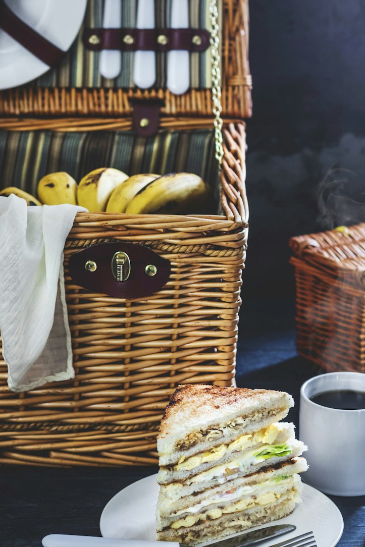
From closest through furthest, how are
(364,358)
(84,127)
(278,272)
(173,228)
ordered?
(173,228)
(364,358)
(84,127)
(278,272)

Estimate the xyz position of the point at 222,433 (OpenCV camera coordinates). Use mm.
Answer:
(47, 188, 905)

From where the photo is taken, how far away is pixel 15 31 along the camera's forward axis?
1471 millimetres

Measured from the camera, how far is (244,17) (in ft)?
4.86

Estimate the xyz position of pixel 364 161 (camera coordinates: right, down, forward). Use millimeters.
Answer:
(412, -254, 1754)

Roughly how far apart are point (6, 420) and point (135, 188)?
15.9 inches

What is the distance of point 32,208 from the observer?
1013 millimetres

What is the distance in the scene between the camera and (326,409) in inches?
38.6

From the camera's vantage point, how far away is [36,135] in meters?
1.53

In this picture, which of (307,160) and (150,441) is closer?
(150,441)

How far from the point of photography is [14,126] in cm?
153

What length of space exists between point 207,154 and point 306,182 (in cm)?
38

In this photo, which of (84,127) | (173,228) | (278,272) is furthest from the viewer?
(278,272)

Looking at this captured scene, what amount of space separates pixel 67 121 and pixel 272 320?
1.95 feet

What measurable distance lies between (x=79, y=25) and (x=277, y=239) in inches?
26.5

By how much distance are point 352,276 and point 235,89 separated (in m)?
0.46

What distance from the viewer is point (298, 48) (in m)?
1.71

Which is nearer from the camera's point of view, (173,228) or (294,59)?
(173,228)

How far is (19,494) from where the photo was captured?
1045 millimetres

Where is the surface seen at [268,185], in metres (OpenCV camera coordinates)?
(0.20, -0.20, 1.78)

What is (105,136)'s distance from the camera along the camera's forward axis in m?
1.53

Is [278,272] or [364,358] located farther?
[278,272]

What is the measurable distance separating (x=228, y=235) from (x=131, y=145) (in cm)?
55
